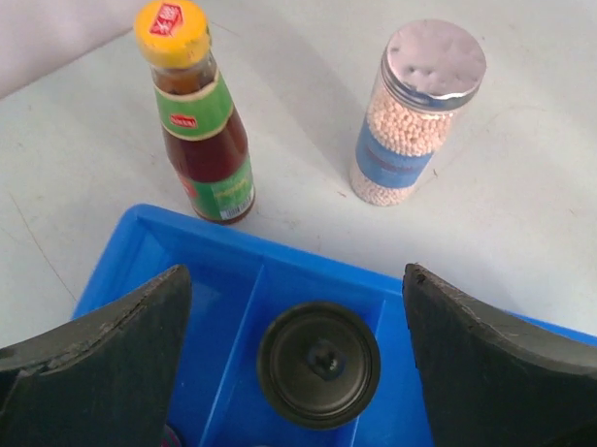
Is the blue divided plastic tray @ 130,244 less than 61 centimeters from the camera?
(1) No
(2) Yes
(2)
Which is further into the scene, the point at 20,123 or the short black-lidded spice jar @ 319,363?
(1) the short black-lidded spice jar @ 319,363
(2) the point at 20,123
(2)
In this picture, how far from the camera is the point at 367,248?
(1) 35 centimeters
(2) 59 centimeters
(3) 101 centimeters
(1)
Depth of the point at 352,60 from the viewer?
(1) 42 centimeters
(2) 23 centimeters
(1)
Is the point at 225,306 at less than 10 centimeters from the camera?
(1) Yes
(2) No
(2)
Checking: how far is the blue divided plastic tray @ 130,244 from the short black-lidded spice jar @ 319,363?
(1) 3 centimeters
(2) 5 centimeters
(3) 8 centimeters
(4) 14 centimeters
(4)
